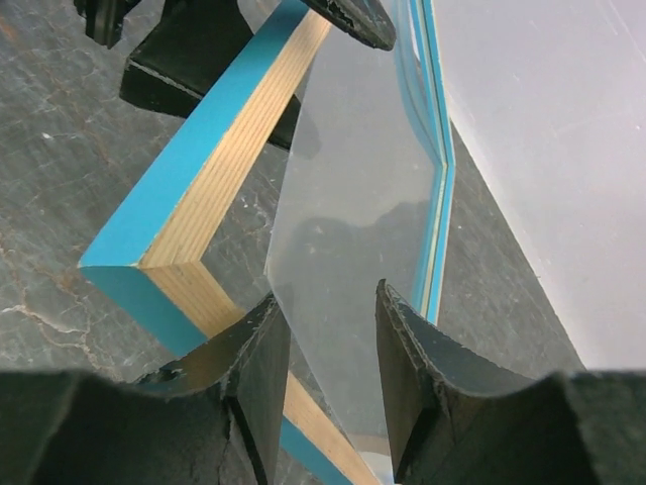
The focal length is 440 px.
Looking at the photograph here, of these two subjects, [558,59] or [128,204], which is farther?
[558,59]

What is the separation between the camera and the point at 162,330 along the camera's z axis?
4.54 inches

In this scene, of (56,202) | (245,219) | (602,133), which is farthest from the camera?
(602,133)

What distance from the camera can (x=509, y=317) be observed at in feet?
1.810

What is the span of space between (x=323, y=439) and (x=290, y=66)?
0.445 ft

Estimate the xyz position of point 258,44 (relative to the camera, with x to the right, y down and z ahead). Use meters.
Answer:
(-0.024, -0.074, 0.164)

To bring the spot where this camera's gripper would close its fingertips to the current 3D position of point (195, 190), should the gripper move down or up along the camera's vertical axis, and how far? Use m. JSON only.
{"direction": "up", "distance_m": 0.031}

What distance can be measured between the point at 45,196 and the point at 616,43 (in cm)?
63.2

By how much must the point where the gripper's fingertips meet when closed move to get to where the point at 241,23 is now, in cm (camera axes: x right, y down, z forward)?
(-4.0, -11.6, 4.8)

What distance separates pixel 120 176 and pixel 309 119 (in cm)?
19.9

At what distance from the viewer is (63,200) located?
29.8cm

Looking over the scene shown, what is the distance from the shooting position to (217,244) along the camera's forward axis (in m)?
0.353

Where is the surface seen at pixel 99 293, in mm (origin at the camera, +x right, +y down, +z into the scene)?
(-146, 33, 289)

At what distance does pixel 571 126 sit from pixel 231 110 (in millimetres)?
590

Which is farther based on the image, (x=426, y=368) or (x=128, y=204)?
(x=128, y=204)

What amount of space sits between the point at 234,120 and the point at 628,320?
661mm

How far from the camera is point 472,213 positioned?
0.597 metres

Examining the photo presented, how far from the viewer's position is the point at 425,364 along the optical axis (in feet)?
0.260

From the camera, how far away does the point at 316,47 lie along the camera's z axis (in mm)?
176

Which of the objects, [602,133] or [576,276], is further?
[576,276]

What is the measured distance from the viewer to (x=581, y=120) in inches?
22.48

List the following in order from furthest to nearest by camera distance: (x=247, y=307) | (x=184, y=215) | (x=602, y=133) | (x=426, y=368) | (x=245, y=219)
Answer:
(x=602, y=133) > (x=245, y=219) > (x=247, y=307) > (x=184, y=215) > (x=426, y=368)

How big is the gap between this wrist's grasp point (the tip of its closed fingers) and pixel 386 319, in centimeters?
3.6

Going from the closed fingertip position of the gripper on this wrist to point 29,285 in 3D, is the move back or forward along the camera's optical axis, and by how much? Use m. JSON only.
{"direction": "forward", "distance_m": 0.119}

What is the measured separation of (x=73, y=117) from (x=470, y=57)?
0.555 meters

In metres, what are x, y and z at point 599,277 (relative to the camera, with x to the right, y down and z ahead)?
(0.393, 0.049, 0.603)

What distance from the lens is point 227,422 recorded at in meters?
0.064
